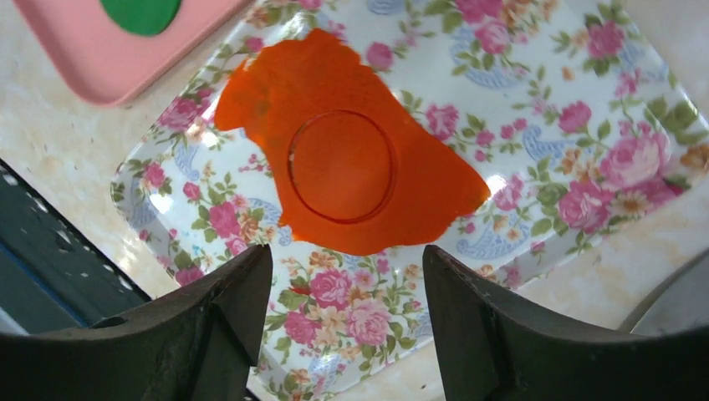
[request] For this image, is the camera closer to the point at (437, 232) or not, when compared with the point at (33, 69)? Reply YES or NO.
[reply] YES
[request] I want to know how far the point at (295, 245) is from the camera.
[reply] The point at (295, 245) sits about 240 mm away.
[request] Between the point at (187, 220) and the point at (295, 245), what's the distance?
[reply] About 83 mm apart.
